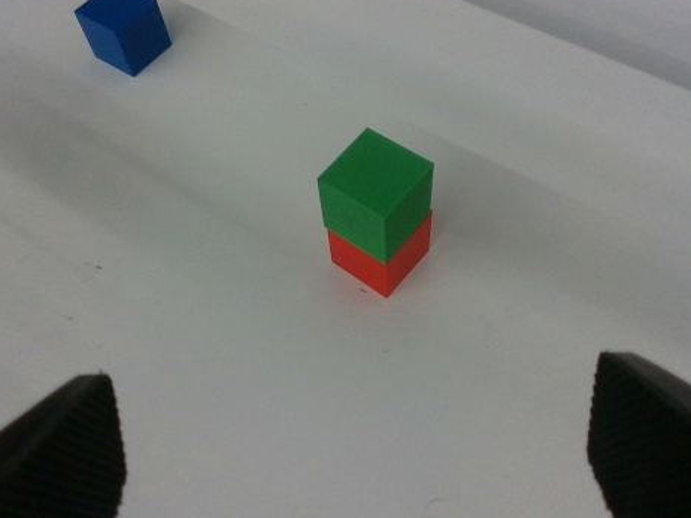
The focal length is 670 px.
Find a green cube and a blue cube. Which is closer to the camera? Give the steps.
Green cube: pixel (376, 182), depth ≈ 38.8 cm
Blue cube: pixel (120, 17), depth ≈ 55.5 cm
Depths: 38.8 < 55.5
Answer: green cube
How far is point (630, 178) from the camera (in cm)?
49.4
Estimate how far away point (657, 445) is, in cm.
9.6
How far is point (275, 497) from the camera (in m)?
0.395
